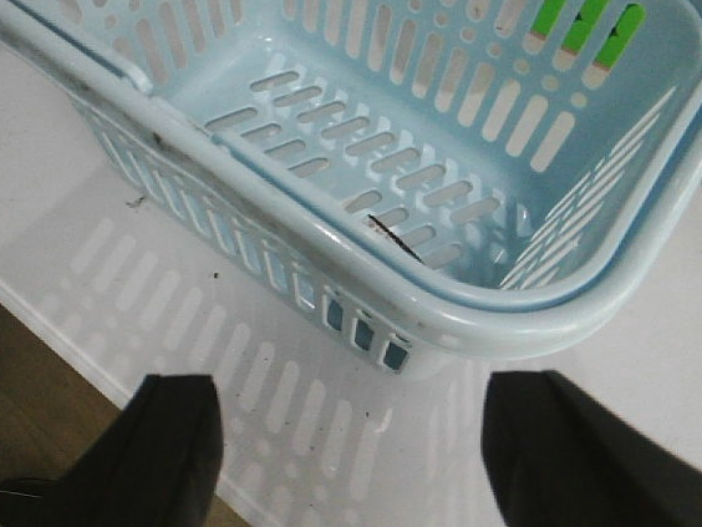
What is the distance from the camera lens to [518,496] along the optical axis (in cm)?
9.5

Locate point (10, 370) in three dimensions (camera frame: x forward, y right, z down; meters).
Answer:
(1.126, -0.625, 0.196)

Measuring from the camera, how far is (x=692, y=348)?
39.5cm

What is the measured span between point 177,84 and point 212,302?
15.8 cm

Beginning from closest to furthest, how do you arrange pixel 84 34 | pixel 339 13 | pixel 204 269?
pixel 84 34, pixel 204 269, pixel 339 13

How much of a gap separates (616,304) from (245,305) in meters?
0.237

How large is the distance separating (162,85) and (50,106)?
0.291ft

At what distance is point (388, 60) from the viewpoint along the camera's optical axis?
0.418 meters

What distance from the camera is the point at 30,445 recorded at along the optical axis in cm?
107.3

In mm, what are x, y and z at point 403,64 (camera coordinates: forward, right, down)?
(416, 36, -135)

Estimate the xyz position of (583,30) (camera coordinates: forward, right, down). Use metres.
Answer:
(0.324, 0.121, -0.122)

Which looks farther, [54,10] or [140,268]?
[140,268]

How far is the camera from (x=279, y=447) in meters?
0.346

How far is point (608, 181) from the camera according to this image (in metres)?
0.277

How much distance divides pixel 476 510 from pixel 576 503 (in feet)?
0.927

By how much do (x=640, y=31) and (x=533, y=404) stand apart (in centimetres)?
26.6

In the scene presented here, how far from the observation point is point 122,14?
0.352m

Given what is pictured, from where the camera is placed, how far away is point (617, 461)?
83 mm

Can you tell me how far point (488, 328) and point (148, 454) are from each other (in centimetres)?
11.8

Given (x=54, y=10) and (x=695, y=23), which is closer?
(x=54, y=10)

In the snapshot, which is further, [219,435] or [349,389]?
[349,389]

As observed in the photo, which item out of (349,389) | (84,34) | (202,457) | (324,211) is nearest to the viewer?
(202,457)

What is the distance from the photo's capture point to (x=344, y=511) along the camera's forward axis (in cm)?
33.6
